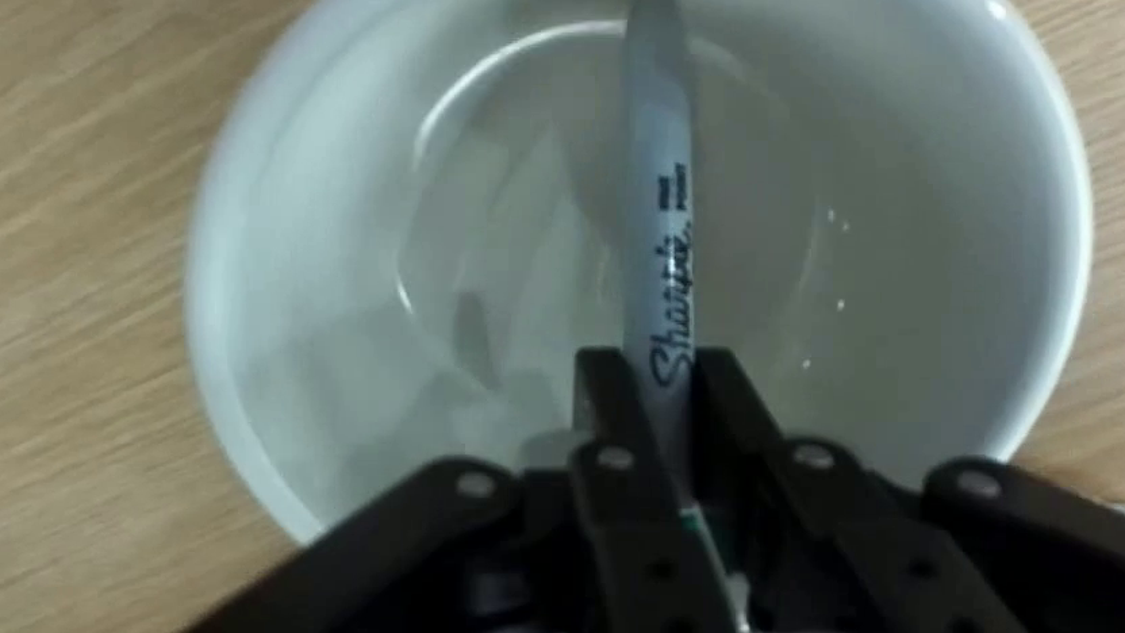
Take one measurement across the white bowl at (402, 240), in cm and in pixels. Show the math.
Actual span ~ 12.0 cm
Edges: (192, 227), (1080, 144)
Span in the image = sqrt((1080 - 192)**2 + (227 - 144)**2) = 892 px
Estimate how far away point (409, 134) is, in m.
0.179
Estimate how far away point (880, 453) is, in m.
0.170
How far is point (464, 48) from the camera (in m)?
0.172
